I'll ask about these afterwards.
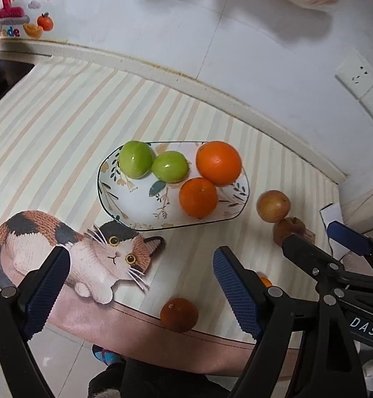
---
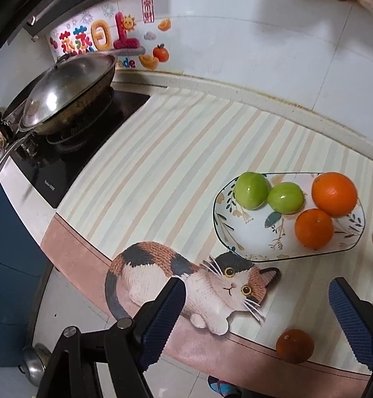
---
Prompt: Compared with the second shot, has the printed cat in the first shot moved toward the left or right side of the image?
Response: left

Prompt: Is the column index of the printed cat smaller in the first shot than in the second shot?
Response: yes

